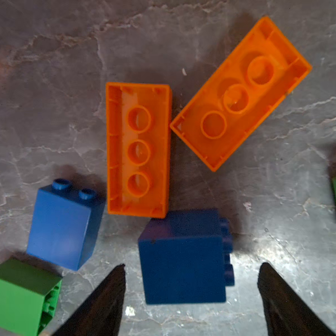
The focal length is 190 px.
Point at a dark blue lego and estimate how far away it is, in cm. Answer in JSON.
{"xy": [183, 259], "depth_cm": 8.6}
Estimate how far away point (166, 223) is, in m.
0.100
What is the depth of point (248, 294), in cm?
12.1
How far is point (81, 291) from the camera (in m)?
0.129
